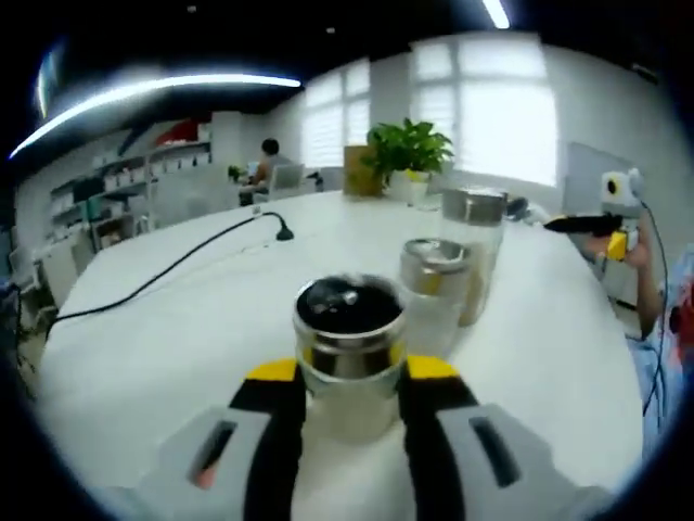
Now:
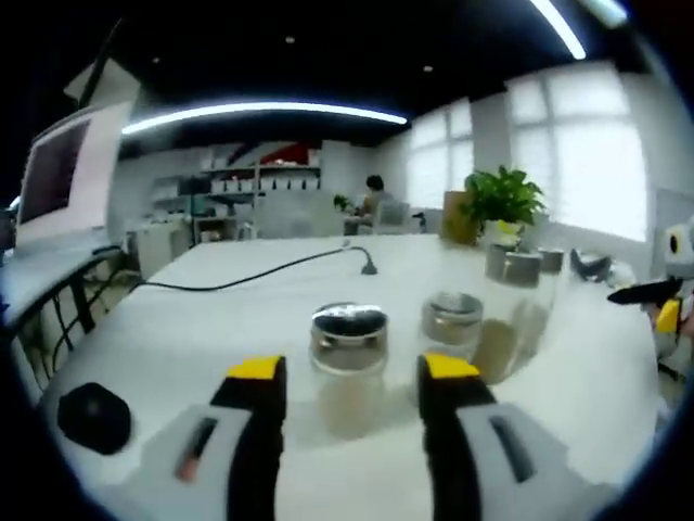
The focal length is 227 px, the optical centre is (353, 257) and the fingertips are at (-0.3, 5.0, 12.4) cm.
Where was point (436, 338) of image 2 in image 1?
[421, 291]
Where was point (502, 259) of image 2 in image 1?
[463, 199]
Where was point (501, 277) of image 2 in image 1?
[464, 217]
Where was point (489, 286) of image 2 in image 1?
[450, 227]
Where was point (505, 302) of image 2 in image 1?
[473, 242]
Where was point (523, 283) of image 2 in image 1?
[488, 221]
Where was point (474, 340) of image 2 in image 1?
[467, 285]
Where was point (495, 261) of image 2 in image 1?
[453, 202]
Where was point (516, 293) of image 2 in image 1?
[483, 232]
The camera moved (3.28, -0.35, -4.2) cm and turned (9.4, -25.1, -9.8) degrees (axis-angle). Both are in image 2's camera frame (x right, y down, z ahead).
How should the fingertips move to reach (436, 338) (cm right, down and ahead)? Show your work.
In image 1: (421, 291)
Lens distortion: small
Corrected for the turn = (421, 291) rotated by (-9.4, 25.1, 9.8) degrees = (549, 372)
Shift in x = 549 - 436 = 113 px
Pixels from centre = 549 - 353 = 196 px
Depth = (focal length * move right - pixels from centre * move ahead) / shift = (227 * 3.28 - 196 * (-4.2)) / 113 = (744.56 - (-823.2)) / 113 = 1567.76 / 113 = 13.9 cm
Right of the camera ≈ 5.6 cm
Down from the camera ≈ 5.4 cm
From the fingertips = (right, down, depth) - fingertips = (5.6, 5.4, 13.9) - (-0.3, 5.0, 12.4) = (5.9, 0.4, 1.5) cm
Would closing now pinch that exact spot? no
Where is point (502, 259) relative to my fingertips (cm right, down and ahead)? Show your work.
In image 1: (463, 199)
Lens distortion: large, but it has little effect on this depth
Corrected for the turn = (463, 199) rotated by (-9.4, 25.1, 9.8) degrees = (636, 260)
Shift in x = 636 - 502 = 134 px
Pixels from centre = 636 - 353 = 283 px
Depth = (focal length * move right - pixels from centre * move ahead) / shift = (227 * 3.28 - 283 * (-4.2)) / 134 = (744.56 - (-1188.6)) / 134 = 1933.16 / 134 = 14.4 cm
Right of the camera ≈ 11.2 cm
Down from the camera ≈ 0.2 cm
From the fingertips = (right, down, depth) - fingertips = (11.2, 0.2, 14.4) - (-0.3, 5.0, 12.4) = (11.5, -4.8, 2.0) cm
Would closing now pinch that exact spot? no
